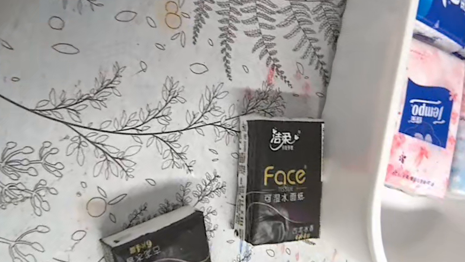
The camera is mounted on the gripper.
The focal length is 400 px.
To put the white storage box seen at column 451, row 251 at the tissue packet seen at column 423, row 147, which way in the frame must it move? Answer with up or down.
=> up
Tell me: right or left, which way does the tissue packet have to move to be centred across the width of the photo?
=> left
